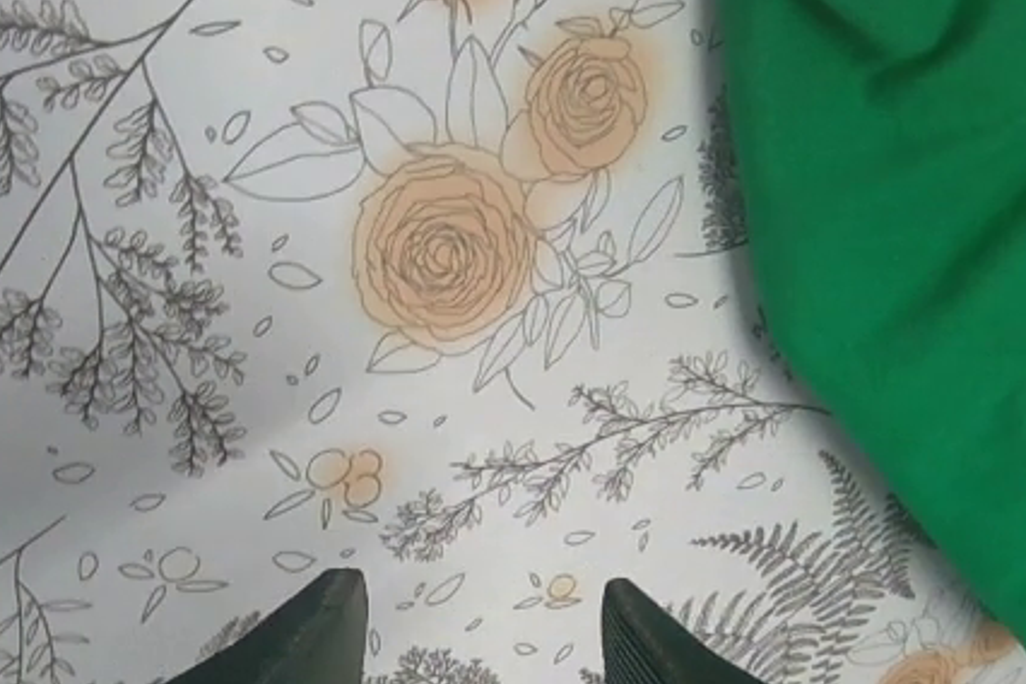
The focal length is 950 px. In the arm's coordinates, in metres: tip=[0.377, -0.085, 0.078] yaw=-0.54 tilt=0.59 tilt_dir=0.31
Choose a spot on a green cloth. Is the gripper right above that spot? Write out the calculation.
Green cloth: pixel (1003, 97)
Going straight down, the gripper lands at: (360, 448)
Offset right in the picture ≈ 0.145 m
Offset up in the picture ≈ 0.069 m
Picture right, in the arm's axes = (cos(yaw), sin(yaw)) = (cos(-0.54), sin(-0.54)) = (0.858, -0.514)
Picture up, in the arm's axes = (-sin(yaw), cos(yaw)) = (0.514, 0.858)
Move = offset right × picture right + offset up × picture up = 0.145 × (0.858, -0.514) + 0.069 × (0.514, 0.858) = (0.160, -0.015) m
Goal = tip + move = (0.377, -0.085) + (0.160, -0.015) = (0.537, -0.100) m
Distance to move = √(0.160² + (-0.015)²) = 0.161 m
Lined up (within 0.02 m)? 0.161 ≥ 0.02, so no
